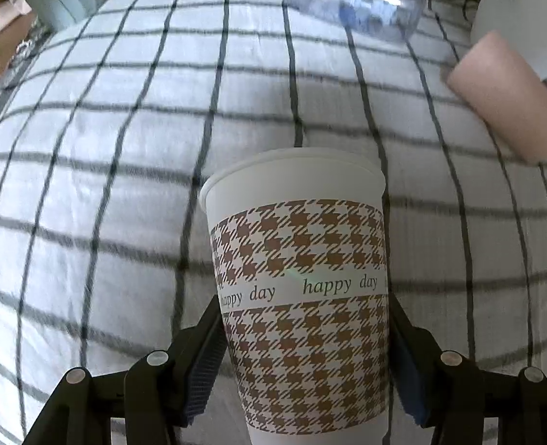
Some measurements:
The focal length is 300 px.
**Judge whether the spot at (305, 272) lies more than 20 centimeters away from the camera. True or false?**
false

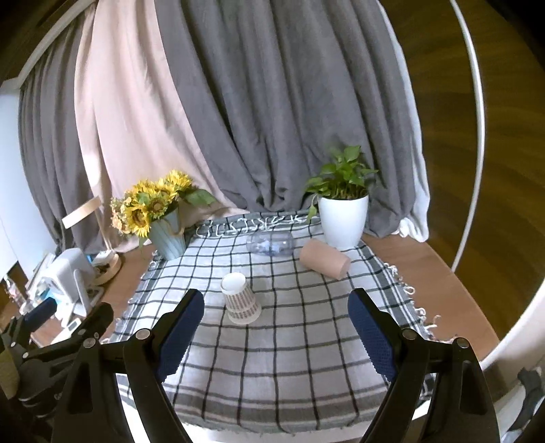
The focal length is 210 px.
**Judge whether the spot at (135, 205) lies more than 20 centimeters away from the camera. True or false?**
true

